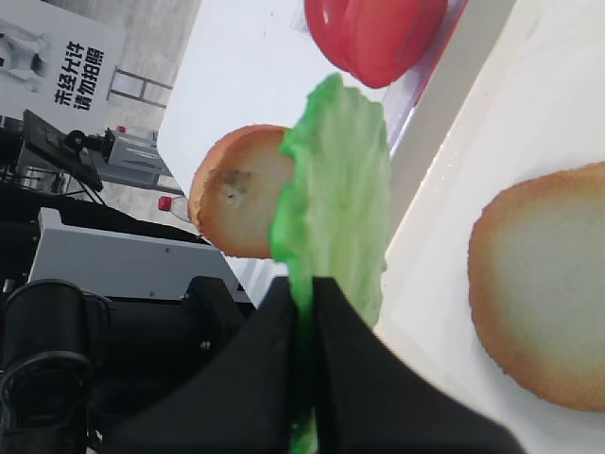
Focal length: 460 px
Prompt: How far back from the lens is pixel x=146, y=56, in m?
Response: approximately 3.410 m

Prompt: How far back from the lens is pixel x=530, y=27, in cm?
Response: approximately 23.4 cm

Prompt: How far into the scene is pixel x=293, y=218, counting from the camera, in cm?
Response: approximately 11.2 cm

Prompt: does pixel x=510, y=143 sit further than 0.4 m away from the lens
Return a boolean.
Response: false

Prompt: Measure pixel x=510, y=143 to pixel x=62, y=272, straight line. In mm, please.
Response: approximately 823 mm

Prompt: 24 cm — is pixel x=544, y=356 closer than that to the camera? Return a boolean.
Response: true

